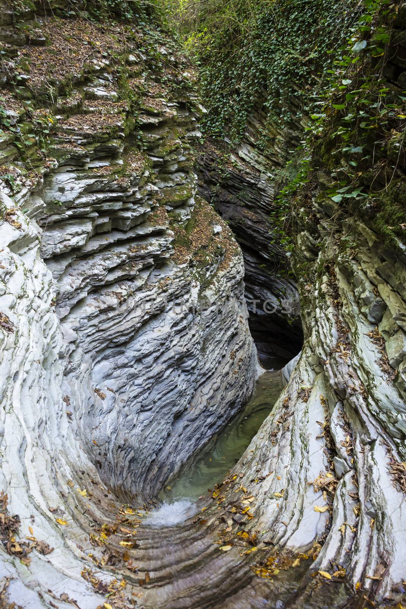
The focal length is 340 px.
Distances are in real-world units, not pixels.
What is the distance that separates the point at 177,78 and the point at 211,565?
11980 mm

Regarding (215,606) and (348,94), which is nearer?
(215,606)

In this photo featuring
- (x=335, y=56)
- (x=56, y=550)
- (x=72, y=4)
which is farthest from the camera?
(x=335, y=56)

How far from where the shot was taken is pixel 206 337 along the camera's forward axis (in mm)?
9797

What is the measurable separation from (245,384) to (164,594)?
952 centimetres

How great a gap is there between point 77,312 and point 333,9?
12.7 m

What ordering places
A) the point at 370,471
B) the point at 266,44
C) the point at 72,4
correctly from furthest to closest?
the point at 266,44
the point at 72,4
the point at 370,471

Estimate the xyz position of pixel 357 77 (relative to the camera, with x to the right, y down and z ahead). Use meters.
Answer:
(2.29, -3.35, 4.97)

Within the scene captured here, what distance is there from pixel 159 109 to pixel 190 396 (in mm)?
8015

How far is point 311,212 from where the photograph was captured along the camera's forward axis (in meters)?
7.08

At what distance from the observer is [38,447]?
3.66m

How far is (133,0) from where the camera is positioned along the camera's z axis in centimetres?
962

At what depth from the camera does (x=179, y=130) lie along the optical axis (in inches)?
403

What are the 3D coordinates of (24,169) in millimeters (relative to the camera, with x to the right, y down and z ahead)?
(-3086, -2332, 5805)

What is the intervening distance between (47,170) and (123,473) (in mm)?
5898

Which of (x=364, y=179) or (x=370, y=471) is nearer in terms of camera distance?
(x=370, y=471)

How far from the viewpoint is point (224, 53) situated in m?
14.7

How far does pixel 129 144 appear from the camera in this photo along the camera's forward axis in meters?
8.54

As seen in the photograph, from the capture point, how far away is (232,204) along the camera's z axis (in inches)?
584

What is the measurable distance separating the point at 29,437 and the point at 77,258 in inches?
166

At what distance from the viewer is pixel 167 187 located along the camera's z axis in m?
9.60

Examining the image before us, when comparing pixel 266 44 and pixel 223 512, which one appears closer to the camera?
pixel 223 512

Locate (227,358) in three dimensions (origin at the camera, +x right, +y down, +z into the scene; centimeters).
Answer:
(79, 176, 1102)
